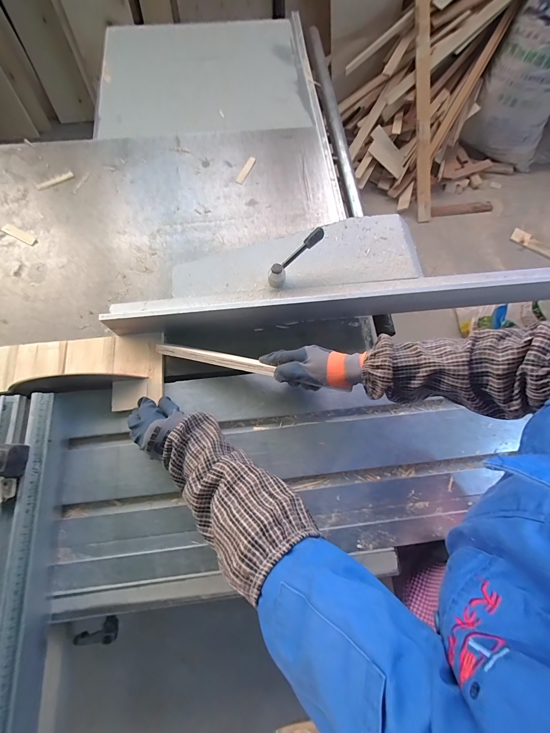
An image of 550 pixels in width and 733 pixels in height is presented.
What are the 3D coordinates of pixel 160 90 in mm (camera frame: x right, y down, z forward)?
(-312, -751, 797)

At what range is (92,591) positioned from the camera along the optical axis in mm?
445

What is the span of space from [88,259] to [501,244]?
195.4 centimetres

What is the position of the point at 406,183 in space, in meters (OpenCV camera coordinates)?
(0.712, -0.993, 1.592)

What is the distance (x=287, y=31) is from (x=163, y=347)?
1026 millimetres

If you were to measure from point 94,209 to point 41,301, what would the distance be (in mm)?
245

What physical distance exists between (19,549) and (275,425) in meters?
0.412

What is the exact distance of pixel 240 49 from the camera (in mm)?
835

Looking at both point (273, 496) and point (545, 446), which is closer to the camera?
point (545, 446)

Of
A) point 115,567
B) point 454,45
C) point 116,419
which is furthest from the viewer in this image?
point 454,45

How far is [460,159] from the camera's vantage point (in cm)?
165.8

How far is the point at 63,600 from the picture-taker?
441 millimetres

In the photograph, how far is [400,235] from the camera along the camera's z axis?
0.600 meters

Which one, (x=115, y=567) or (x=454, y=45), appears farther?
(x=454, y=45)

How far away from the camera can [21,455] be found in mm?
438

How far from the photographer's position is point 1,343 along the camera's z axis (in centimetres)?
57.0

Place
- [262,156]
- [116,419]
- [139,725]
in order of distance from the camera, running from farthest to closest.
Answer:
1. [139,725]
2. [262,156]
3. [116,419]

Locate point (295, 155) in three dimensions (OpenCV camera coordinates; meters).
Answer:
(0.052, -0.523, 0.727)

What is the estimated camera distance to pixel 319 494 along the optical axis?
1.616 ft

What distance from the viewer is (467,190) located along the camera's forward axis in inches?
65.60

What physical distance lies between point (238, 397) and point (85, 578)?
36.2cm

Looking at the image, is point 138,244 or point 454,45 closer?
point 138,244

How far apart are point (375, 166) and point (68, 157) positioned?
148.4 centimetres
